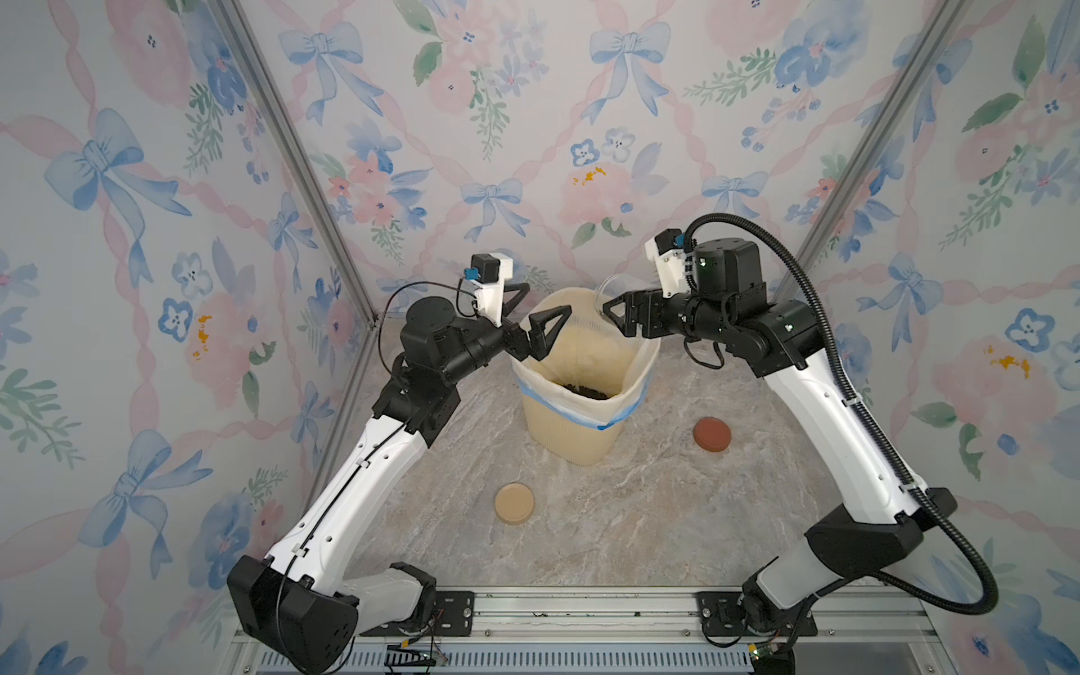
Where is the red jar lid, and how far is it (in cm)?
(714, 435), 97.8 cm
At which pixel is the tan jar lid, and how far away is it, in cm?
(515, 504), 87.3 cm
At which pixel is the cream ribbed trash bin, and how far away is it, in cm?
(576, 443), 97.0 cm
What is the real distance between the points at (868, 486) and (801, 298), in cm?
86.3
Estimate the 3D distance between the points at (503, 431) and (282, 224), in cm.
64.6
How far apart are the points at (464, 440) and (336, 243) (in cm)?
58.1
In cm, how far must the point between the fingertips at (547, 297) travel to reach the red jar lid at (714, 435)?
58.3
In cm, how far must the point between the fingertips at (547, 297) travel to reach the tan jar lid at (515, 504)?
46.4
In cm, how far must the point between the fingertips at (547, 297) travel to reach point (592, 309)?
10.2
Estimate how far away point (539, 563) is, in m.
0.81
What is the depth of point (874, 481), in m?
0.42
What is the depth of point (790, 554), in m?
0.58
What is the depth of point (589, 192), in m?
0.98
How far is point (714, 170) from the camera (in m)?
0.94
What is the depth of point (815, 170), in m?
0.93
